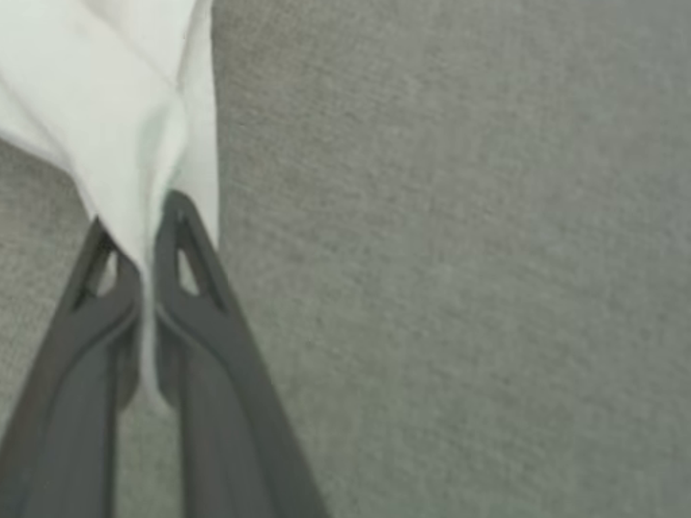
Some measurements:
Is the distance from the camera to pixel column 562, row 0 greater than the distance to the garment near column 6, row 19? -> yes
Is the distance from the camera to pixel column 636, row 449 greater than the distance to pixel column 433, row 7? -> no
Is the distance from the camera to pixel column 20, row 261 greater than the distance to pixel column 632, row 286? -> no
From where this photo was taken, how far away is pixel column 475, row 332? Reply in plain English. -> Around 18.3 cm.
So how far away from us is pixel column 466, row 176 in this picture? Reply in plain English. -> The camera is 20.0 cm from pixel column 466, row 176.
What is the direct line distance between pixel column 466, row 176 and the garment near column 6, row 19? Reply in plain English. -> Somewhere around 13.3 cm.
